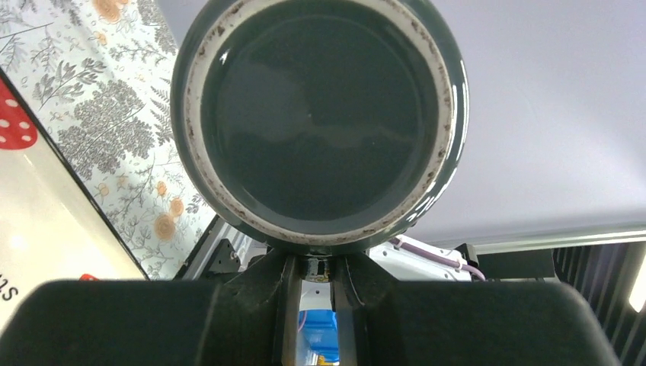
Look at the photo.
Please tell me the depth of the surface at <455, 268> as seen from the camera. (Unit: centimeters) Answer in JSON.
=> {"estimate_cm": 41.0}
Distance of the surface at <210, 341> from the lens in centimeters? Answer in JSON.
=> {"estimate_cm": 3.5}
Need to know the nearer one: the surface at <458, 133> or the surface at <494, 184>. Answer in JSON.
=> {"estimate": "surface at <458, 133>"}
